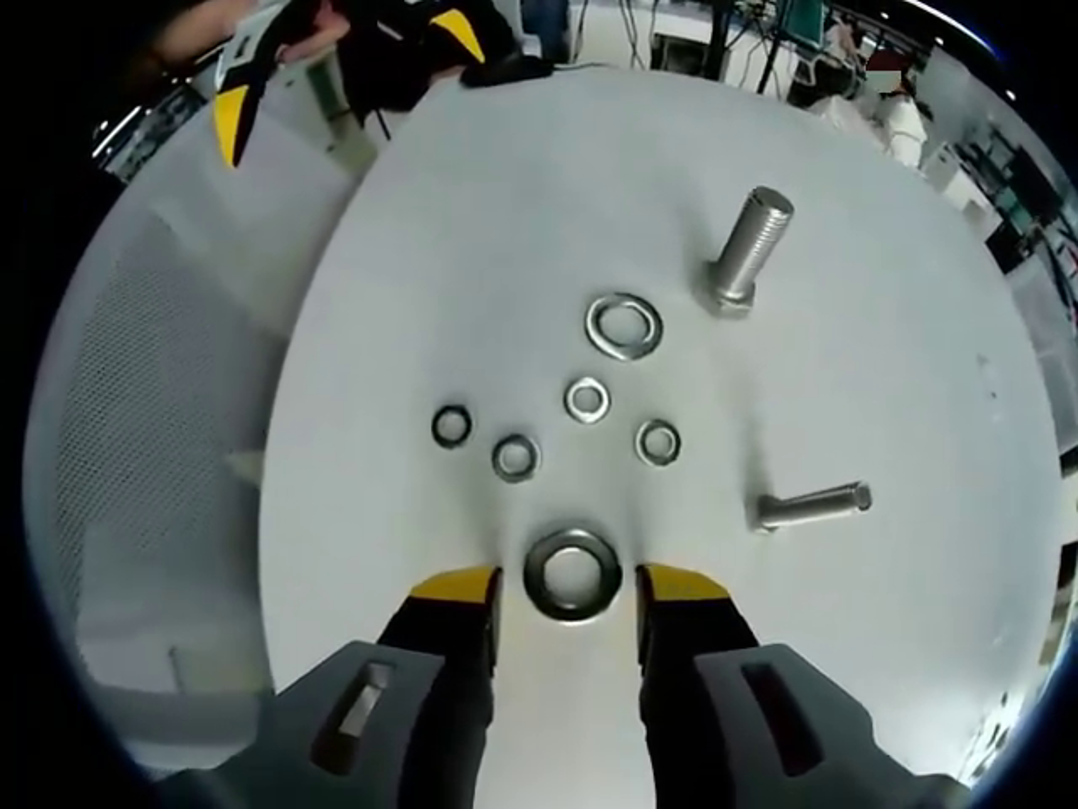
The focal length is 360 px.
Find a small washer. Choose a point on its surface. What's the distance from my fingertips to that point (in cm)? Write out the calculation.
Where the fingertips would meet: at (561, 576), depth ≈ 12.5 cm
Small washer: at (585, 383), depth ≈ 14.7 cm
Ahead = object depth - fingertip depth = 14.7 - 12.5 = 2.2 cm
Right of the fingertips ≈ 1.0 cm
Down from the fingertips ≈ -7.4 cm
Distance = √(ahead² + right² + down²) = √(2.2² + 1.0² + (-7.4)²) = 7.8 cm
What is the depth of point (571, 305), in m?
0.16
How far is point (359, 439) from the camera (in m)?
0.14
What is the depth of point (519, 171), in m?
0.20
